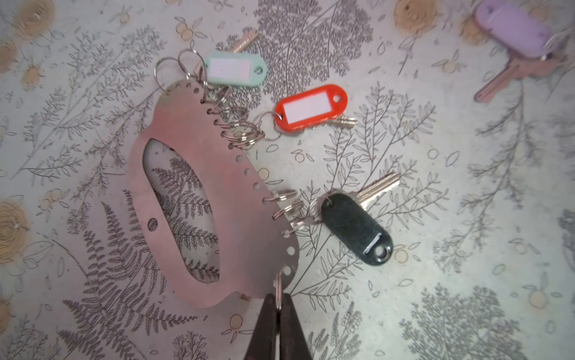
Operator: Suppose the red-tagged key at (310, 108) gets packed so it sits right over the lilac-tagged key at (508, 23). In the photo, does the red-tagged key at (310, 108) move left or right? Format: JSON
Robot: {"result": "right"}
Operator: After mirroring the image left-to-right, which would appear higher, the red-tagged key at (310, 108) or the black-tagged key at (350, 223)? Format: JSON
Robot: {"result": "the red-tagged key"}
Operator: In the horizontal range covered by the red-tagged key at (310, 108) and the lilac-tagged key at (508, 23), is the red-tagged key at (310, 108) at the left or right end? Format: JSON
Robot: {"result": "left"}
Operator: When a scanner sweeps this picture from top to bottom, does it reach the lilac-tagged key at (508, 23) earlier than the black-tagged key at (350, 223)? Format: JSON
Robot: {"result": "yes"}
